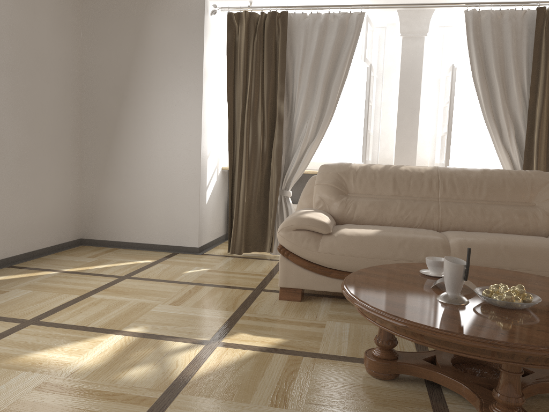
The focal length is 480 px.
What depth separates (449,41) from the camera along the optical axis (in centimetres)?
475

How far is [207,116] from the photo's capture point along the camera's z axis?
14.6ft

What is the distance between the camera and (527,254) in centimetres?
275

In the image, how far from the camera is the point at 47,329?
94.3 inches

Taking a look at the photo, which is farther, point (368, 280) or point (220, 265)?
point (220, 265)

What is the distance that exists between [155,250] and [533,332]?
3528 mm

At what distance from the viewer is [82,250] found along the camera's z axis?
4.34m

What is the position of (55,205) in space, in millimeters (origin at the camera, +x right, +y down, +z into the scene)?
(-1938, -7, 4208)

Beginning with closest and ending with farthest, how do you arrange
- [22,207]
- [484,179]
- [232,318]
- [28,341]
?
[28,341] < [232,318] < [484,179] < [22,207]

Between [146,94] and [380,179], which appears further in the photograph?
[146,94]

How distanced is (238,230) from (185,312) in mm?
1709

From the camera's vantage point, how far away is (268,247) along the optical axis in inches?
171

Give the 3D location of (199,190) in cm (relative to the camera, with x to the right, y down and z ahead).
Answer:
(-68, -14, 435)

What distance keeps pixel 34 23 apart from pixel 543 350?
410 centimetres

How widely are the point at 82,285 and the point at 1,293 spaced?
0.48 metres

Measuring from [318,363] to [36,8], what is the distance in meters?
3.55

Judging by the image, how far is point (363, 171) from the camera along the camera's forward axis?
3.55 metres

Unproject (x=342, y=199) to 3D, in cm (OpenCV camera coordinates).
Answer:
(50, -4, 345)

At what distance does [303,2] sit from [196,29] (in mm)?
979

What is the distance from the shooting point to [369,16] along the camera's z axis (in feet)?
15.0

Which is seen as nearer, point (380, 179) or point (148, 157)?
point (380, 179)

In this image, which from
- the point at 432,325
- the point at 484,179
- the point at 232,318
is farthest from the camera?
the point at 484,179

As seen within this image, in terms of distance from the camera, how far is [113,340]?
2.28m
